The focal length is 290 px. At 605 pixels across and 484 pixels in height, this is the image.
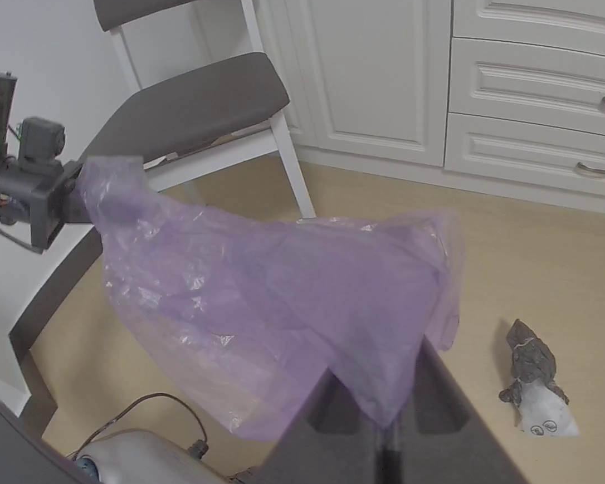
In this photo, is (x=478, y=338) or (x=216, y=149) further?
(x=478, y=338)

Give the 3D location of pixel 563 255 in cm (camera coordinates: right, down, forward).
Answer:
(61.4, 7.0, 52.3)

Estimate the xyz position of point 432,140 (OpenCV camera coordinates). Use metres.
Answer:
(0.328, -0.253, 0.652)

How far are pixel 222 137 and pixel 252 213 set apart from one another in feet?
1.571

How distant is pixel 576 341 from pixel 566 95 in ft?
1.704

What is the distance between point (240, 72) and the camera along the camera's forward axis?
0.527m

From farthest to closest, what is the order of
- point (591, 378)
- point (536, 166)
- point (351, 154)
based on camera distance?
1. point (351, 154)
2. point (536, 166)
3. point (591, 378)

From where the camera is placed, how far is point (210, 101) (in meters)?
0.455

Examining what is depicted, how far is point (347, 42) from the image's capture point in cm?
55.8

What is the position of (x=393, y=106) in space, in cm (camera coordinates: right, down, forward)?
(21.5, -33.2, 63.2)

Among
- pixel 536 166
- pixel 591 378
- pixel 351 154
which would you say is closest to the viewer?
pixel 591 378

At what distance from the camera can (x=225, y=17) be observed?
0.664m

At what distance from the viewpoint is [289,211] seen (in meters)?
0.880

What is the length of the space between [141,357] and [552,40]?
1.150 m

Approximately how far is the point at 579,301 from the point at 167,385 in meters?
0.931

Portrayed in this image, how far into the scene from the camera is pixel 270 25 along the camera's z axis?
0.622 metres

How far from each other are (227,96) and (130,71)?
1.286 feet

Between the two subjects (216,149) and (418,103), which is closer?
(216,149)

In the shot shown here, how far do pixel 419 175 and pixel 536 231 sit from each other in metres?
0.370

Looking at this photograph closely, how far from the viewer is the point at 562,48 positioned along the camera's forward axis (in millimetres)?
308

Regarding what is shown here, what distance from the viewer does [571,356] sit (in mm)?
410

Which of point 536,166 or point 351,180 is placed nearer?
point 536,166

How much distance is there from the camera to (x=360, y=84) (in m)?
0.633
